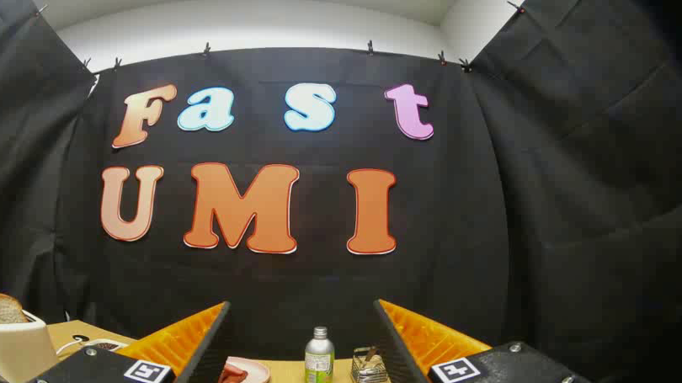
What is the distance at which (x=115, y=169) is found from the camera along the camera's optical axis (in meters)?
0.833

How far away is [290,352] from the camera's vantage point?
27.35 inches

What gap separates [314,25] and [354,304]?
2007 mm

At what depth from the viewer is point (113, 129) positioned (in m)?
0.891

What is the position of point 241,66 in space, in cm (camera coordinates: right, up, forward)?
(-41.7, 62.7, 102.9)

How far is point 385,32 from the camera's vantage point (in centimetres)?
179.6

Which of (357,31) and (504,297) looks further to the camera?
(357,31)

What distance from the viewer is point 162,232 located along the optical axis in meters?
0.778

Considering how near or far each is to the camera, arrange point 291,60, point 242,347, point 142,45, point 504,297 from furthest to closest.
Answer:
1. point 142,45
2. point 291,60
3. point 504,297
4. point 242,347

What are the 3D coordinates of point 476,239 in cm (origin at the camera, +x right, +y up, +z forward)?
(46.7, -18.5, 85.4)

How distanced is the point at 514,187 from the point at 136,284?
1.390 m

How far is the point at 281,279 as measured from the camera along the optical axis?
30.23 inches

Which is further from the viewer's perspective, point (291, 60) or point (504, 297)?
point (291, 60)

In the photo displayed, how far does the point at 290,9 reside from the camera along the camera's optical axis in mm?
1693

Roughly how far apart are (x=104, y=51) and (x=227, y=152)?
1.841 metres

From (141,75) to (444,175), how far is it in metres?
1.489

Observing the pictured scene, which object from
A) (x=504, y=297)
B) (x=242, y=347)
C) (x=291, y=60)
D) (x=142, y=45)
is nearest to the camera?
(x=242, y=347)

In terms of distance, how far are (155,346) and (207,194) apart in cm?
82.9

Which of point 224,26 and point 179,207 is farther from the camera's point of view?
point 224,26

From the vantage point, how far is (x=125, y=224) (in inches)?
30.55

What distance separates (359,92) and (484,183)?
61.9 centimetres

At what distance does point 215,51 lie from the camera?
105.7 cm

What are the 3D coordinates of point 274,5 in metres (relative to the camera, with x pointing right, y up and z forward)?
(-0.466, 1.722, 1.682)
